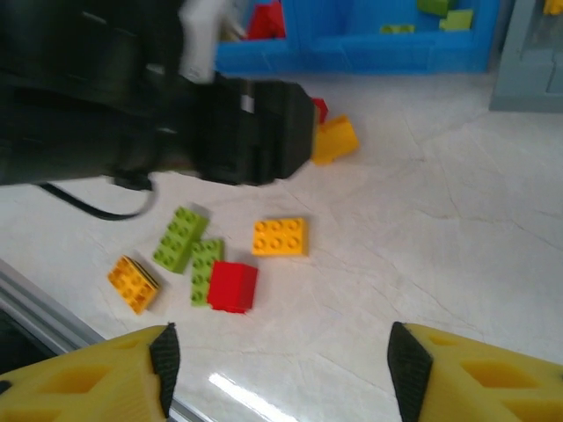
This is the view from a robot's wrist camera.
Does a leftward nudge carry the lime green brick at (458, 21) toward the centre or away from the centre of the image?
toward the centre
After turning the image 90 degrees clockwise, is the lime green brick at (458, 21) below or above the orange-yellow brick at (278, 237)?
below
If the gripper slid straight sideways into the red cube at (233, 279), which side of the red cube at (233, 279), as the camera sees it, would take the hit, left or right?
right
